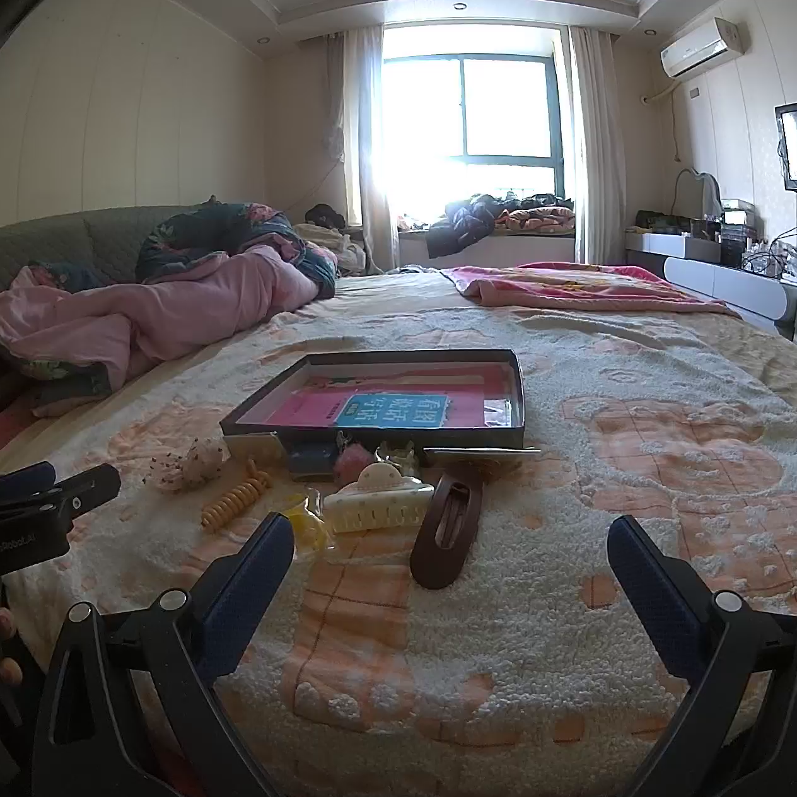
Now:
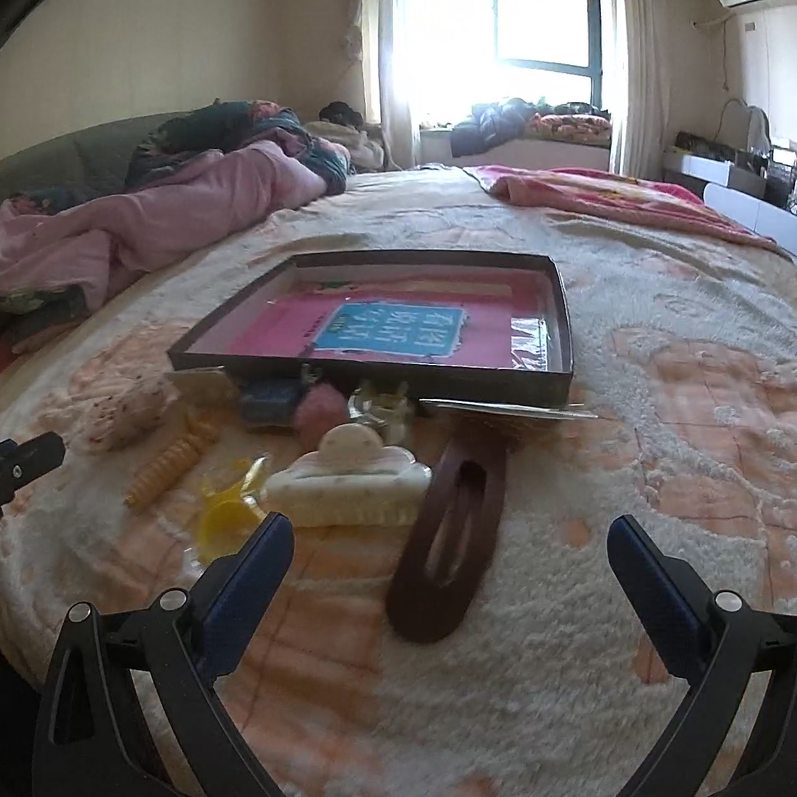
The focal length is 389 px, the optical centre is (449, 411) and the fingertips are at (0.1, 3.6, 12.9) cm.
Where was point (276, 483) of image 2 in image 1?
[330, 500]
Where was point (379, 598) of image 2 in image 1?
[404, 563]
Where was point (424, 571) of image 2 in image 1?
[435, 542]
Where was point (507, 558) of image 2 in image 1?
[486, 535]
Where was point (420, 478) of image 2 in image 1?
[428, 491]
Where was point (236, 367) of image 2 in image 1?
[282, 434]
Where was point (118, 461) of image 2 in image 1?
[185, 500]
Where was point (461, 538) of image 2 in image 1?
[455, 527]
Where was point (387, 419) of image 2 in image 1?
[401, 464]
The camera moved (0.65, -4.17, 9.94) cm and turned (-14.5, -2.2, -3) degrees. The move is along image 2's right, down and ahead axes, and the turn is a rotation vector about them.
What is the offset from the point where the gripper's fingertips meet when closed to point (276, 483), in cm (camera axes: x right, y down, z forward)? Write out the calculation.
Same point in image 1: (330, 500)
Lens distortion: large, but it has little effect on this depth
With the camera's turn undone = (330, 500) rotated by (14.5, 2.2, 3) degrees = (347, 394)
Shift in y = 394 - 483 = -89 px
Pixels from centre = 394 - 411 = -17 px
Depth = (focal length · move down - pixels from centre · move ahead) / shift = (389 · (-4.17) - (-17) · 9.94) / (-89) = (-1622.13 - (-168.98)) / (-89) = -1453.15 / (-89) = 16.3 cm
Right of the camera ≈ -7.9 cm
Down from the camera ≈ 3.3 cm
From the fingertips = (right, down, depth) - fingertips = (-7.9, 3.3, 16.3) - (0.1, 3.6, 12.9) = (-8.0, -0.3, 3.4) cm
Would closing now pinch that exact spot? no
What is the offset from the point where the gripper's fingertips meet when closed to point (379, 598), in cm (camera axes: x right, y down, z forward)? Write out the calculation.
Same point in image 1: (404, 563)
Lens distortion: large, but it has little effect on this depth
With the camera's turn undone = (404, 563) rotated by (14.5, 2.2, 3) degrees = (417, 455)
Shift in y = 455 - 598 = -143 px
Pixels from centre = 455 - 411 = 44 px
Depth = (focal length · move down - pixels from centre · move ahead) / shift = (389 · (-4.17) - 44 · 9.94) / (-143) = (-1622.13 - 437.36) / (-143) = -2059.49 / (-143) = 14.4 cm
Right of the camera ≈ -2.9 cm
Down from the camera ≈ 7.7 cm
From the fingertips = (right, down, depth) - fingertips = (-2.9, 7.7, 14.4) - (0.1, 3.6, 12.9) = (-3.0, 4.1, 1.5) cm
Would closing now pinch that exact spot? no
